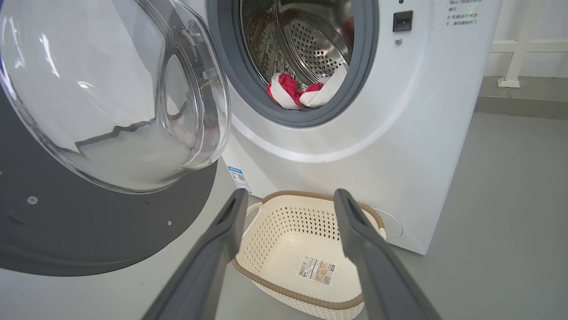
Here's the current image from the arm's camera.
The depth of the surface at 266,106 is 49.8 centimetres.
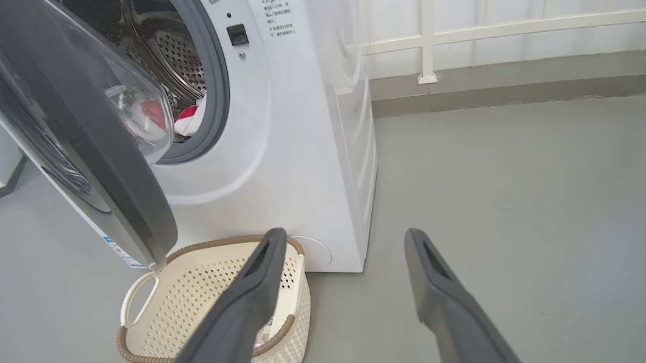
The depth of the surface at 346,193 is 48.1 centimetres.
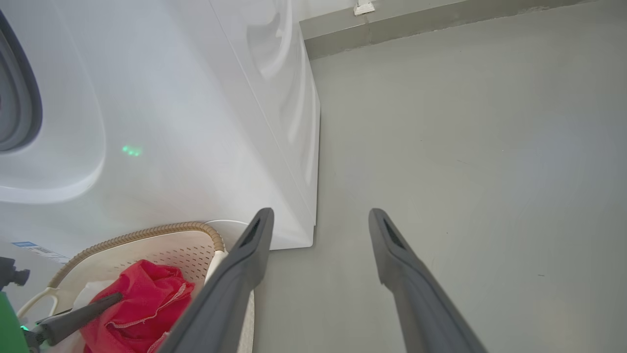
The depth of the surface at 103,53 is 16.2 centimetres.
